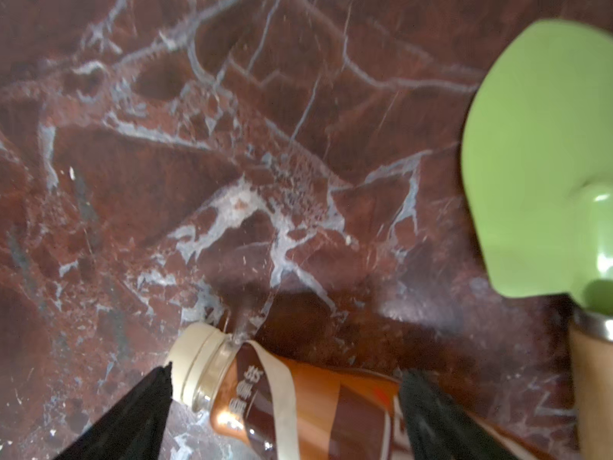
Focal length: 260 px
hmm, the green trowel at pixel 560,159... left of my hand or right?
right
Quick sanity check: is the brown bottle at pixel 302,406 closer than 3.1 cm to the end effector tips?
Yes.
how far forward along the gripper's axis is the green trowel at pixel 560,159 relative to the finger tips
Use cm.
3.7
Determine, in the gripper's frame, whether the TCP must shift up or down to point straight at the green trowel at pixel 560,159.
up
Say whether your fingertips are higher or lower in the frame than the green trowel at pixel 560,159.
Lower.
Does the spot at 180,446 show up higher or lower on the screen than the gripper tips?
Lower.
